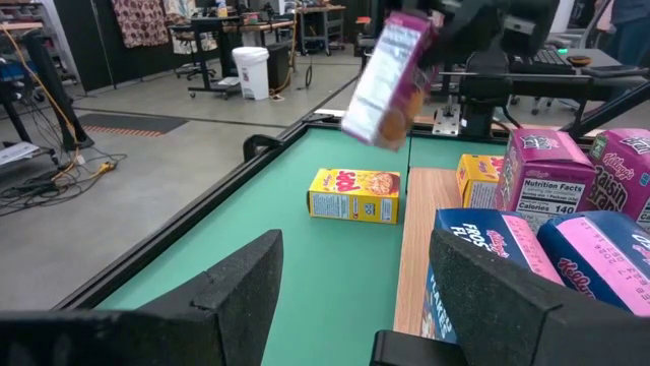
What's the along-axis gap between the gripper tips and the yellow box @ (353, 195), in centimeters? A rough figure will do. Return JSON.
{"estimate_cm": 30}
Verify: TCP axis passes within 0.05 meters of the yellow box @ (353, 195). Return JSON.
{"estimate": false}
